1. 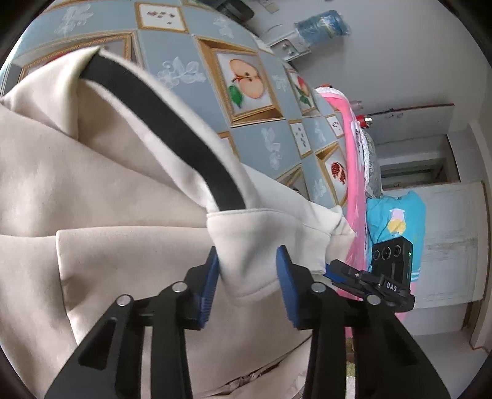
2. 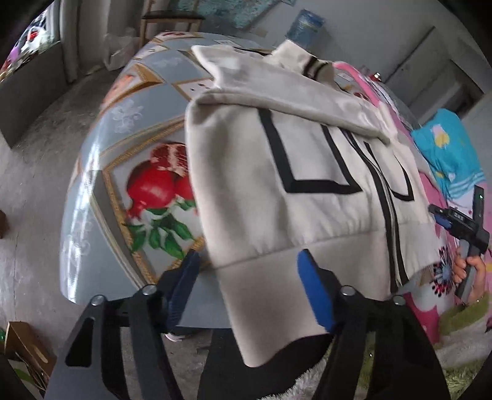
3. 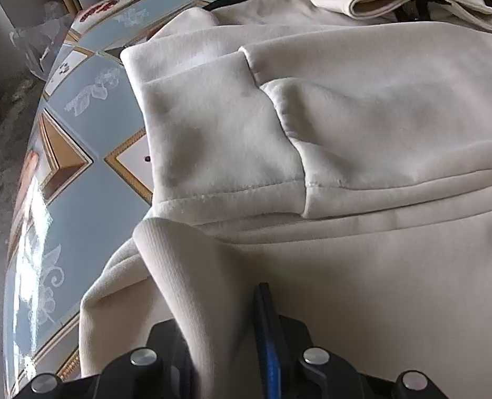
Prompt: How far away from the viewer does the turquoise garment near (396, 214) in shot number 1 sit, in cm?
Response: 69.0

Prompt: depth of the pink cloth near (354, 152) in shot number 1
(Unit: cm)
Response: 48.4

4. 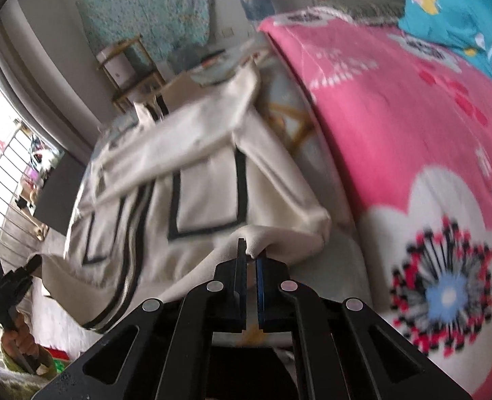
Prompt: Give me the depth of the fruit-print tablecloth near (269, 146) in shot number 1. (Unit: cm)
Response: 23.0

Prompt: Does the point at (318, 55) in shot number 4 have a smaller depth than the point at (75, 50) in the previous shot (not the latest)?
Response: no

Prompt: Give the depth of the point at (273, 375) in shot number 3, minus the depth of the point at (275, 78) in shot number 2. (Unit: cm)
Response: -18.7

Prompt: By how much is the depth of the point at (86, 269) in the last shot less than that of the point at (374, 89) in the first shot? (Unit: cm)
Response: 111.1

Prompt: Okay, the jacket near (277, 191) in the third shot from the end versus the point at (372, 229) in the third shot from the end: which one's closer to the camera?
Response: jacket near (277, 191) in the third shot from the end

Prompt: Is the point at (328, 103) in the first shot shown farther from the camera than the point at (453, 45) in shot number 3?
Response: yes

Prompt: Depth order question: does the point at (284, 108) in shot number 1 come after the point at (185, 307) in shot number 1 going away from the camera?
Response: yes

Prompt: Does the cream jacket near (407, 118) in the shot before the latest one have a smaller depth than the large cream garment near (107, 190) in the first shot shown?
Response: no

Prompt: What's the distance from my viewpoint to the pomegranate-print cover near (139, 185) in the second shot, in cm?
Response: 13.0

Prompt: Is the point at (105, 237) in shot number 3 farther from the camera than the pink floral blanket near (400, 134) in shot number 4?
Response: no

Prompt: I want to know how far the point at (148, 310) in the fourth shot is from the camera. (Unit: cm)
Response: 6.3

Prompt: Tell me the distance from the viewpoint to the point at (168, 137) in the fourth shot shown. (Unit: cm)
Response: 38.0

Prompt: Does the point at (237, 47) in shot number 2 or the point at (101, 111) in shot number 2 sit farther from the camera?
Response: point at (237, 47) in shot number 2

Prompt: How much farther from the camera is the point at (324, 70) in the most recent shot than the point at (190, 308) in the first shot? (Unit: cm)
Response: 24.8

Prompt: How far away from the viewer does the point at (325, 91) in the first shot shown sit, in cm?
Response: 53.6

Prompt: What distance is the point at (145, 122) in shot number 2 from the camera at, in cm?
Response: 15.5

